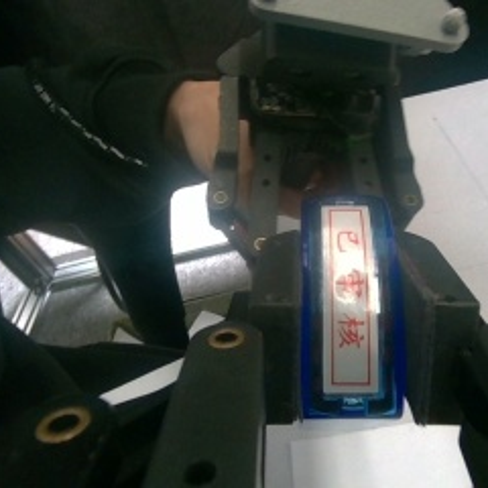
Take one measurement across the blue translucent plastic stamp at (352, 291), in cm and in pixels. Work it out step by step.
Actual span ≈ 4.5 cm
Edges: (352, 198), (352, 415)
Span in pixels = 415 - 198 = 217 px
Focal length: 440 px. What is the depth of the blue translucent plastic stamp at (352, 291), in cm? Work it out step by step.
Depth = focal length × actual span / span in pixels = 440 × 4.5 / 217 = 9.1 cm
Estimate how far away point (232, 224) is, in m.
0.163
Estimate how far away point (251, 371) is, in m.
0.063
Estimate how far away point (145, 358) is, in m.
0.363
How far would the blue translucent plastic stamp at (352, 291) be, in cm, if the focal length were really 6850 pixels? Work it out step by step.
Depth = focal length × actual span / span in pixels = 6850 × 4.5 / 217 = 142.1 cm
